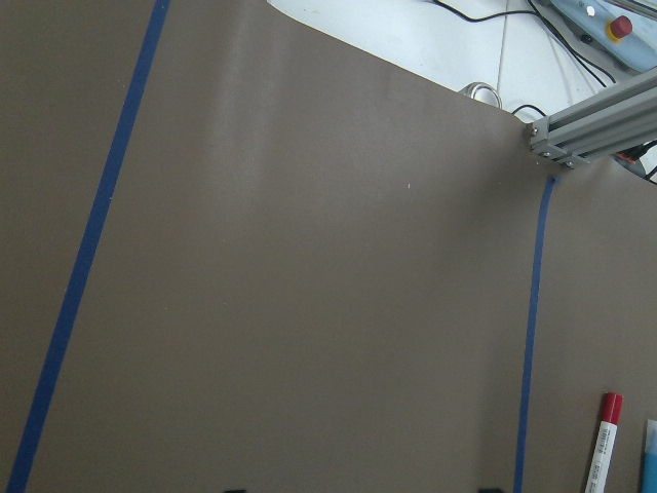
### How far does the spot at (576, 168) lie from the point of view of this shot?
That's 518 millimeters.

### Depth to the spot at (403, 189), please.
The spot at (403, 189) sits about 430 millimeters away.

### the depth at the spot at (247, 256)?
366 millimeters, roughly.

### distance from the spot at (576, 168) to the spot at (527, 299)?
Best guess: 162 millimeters.

### From the camera's point of view, is the spot at (256, 108) or the spot at (527, 299) farther away?
That's the spot at (527, 299).

### The spot at (440, 32) or the spot at (551, 182): which one is farther away from the camera?
The more distant is the spot at (440, 32).

### Could you work out the distance between the spot at (256, 108) and the spot at (247, 256)?
The distance is about 120 millimeters.

